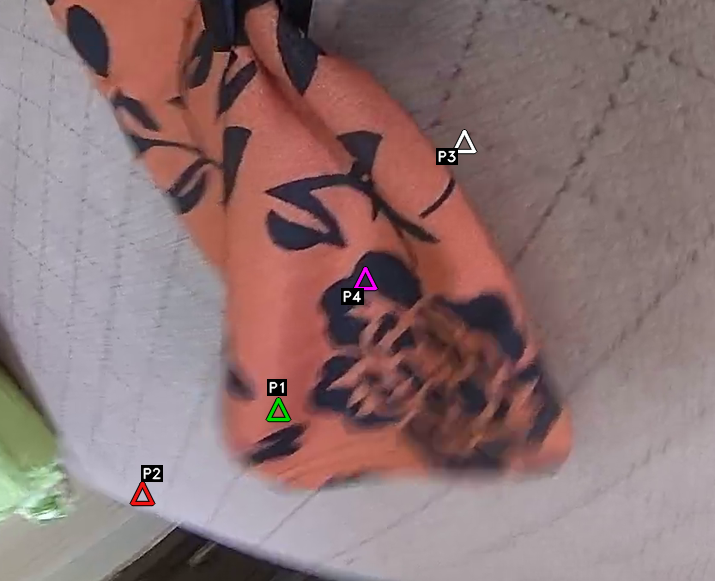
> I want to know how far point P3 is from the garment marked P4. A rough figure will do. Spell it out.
Four centimetres.
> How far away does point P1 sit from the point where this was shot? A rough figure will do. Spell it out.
Sixteen centimetres.
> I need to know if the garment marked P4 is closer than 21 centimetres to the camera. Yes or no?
Yes.
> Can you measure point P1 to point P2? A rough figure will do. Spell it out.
Twenty-seven centimetres.
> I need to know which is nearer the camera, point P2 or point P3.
Point P3.
